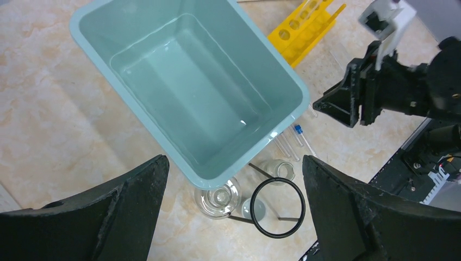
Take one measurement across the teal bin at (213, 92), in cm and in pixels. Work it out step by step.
Real span ~ 21.1 cm
Edges: (133, 111), (247, 16)
Span in pixels = sqrt((247 - 133)**2 + (111 - 16)**2) = 148 px
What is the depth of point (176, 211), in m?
0.413
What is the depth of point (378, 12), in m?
0.257
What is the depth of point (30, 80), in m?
0.401
